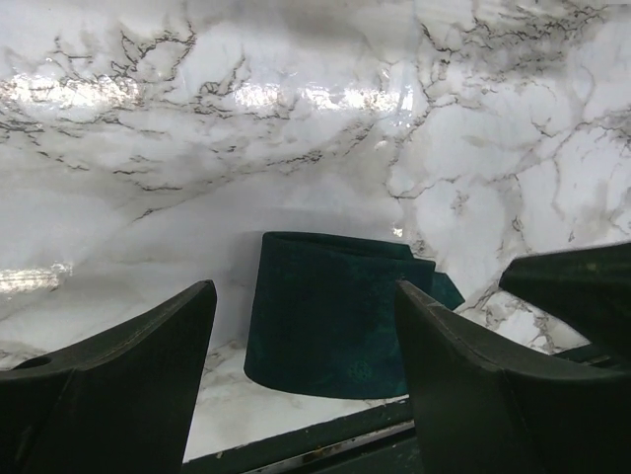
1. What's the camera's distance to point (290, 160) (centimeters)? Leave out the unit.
20.5
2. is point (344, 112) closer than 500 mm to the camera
Yes.
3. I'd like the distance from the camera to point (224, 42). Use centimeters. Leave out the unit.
18.0
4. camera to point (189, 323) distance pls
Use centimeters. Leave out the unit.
12.1
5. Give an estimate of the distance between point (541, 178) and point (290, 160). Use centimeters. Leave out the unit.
20.1
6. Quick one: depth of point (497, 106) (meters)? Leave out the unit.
0.255
